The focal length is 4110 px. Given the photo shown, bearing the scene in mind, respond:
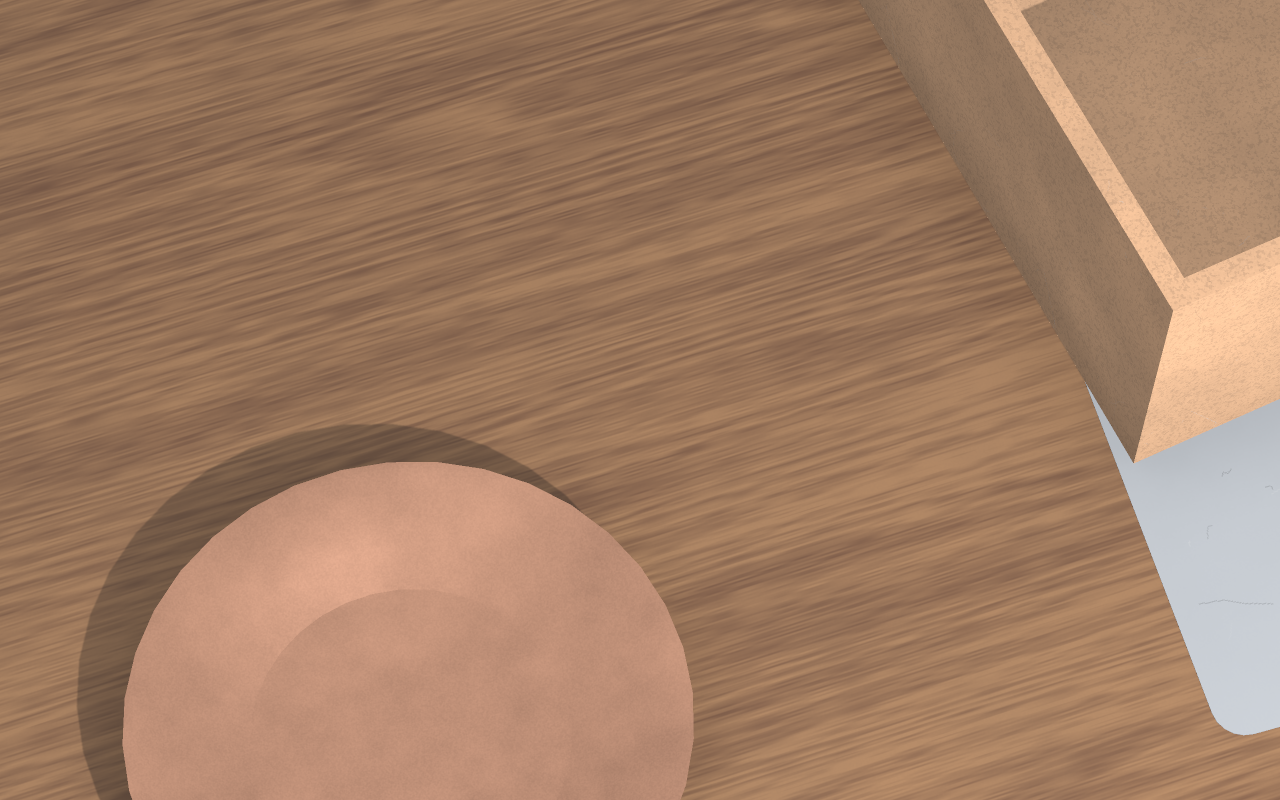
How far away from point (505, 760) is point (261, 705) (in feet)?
0.294

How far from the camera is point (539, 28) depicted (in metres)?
1.596

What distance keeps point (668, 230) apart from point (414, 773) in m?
0.240

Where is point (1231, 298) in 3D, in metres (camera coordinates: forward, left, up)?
(1.420, -0.204, 0.035)

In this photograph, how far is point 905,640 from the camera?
148.1 centimetres

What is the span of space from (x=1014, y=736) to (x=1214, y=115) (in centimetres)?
26.9

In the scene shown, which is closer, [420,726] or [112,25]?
[420,726]

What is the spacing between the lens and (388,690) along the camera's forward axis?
1.467m

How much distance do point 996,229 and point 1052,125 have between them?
4.47 inches

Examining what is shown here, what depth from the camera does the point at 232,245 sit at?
61.12 inches

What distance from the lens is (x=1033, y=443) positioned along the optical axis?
151.7cm

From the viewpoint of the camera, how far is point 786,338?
153.6cm

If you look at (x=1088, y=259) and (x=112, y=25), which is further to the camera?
(x=112, y=25)

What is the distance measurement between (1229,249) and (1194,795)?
0.220 metres

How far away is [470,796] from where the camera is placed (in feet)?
4.753

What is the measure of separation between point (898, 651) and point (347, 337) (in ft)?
0.783

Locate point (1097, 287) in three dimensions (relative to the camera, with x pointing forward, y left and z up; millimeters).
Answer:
(1471, -164, 40)

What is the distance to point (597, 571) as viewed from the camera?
1.474 m

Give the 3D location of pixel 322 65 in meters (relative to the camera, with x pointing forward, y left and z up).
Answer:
(1.588, 0.123, 0.129)

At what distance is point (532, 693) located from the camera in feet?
4.811
